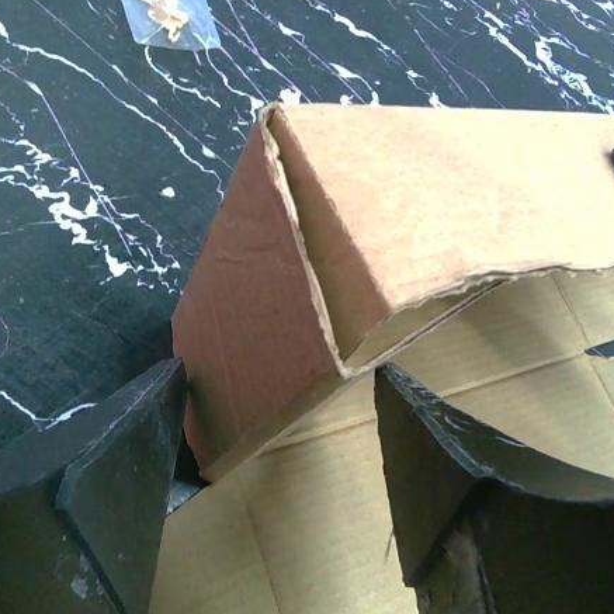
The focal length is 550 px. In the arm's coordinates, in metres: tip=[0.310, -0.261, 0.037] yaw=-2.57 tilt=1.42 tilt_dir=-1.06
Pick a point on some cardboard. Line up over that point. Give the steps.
Cardboard: at (374, 229)
Where the gripper would land: (277, 376)
Gap right in the image ≈ -0.008 m (as if seen from straight overhead; perspective puts the point's pixel right of the landing spot)
Gap up in the image ≈ -0.003 m
Image right, in the arm's axes = (cos(yaw), sin(yaw)) = (cos(-2.57), sin(-2.57)) = (-0.841, -0.541)
Image up, in the arm's axes = (-sin(yaw), cos(yaw)) = (0.541, -0.841)
Move = gap right × image right + gap up × image up = -0.008 × (-0.841, -0.541) + (-0.003) × (0.541, -0.841) = (0.005, 0.007) m
Goal = tip + move = (0.310, -0.261) + (0.005, 0.007) = (0.315, -0.254) m
Length of the move = √(0.005² + 0.007²) = 0.009 m
Lined up to begin with (within 0.02 m)? 0.009 < 0.02, so yes
